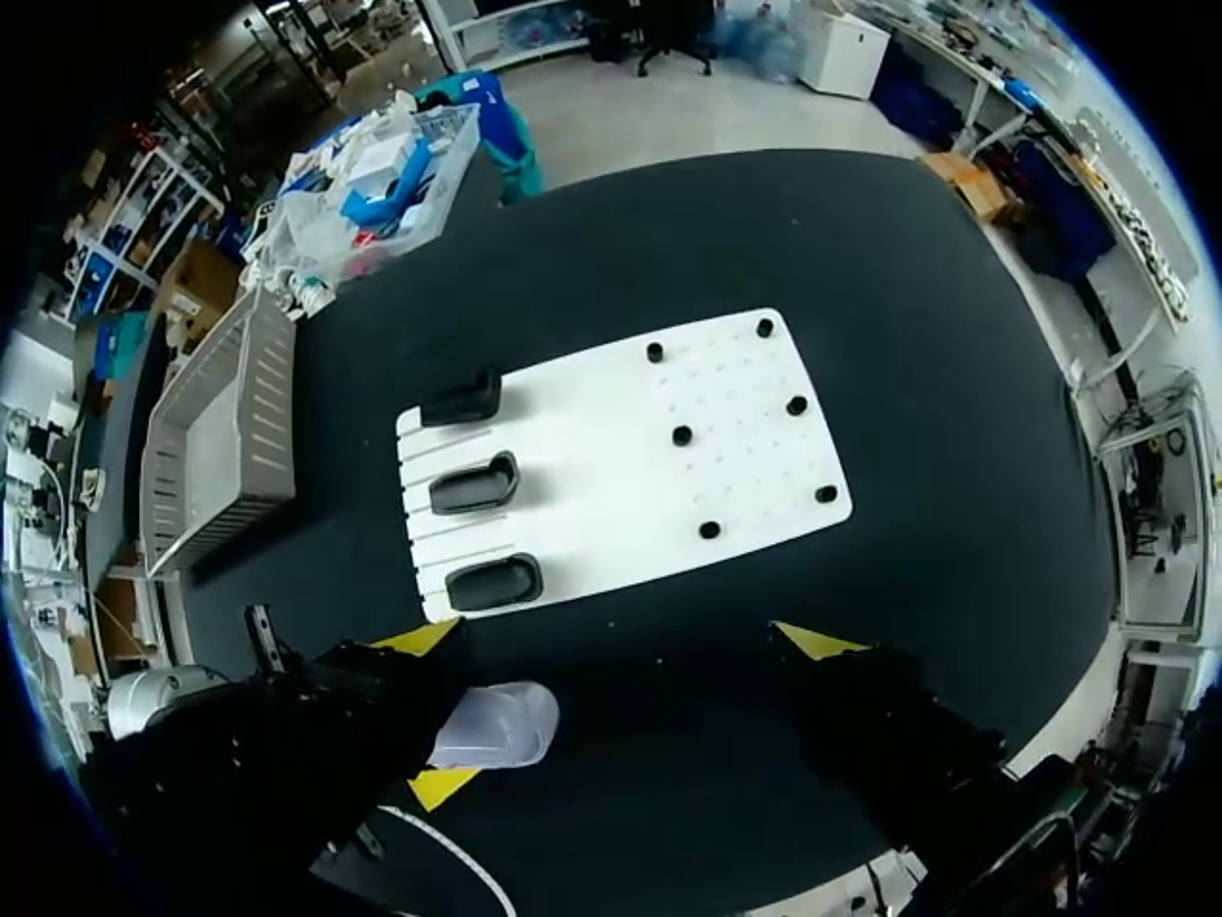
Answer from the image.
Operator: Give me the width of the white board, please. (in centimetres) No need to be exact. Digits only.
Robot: 16
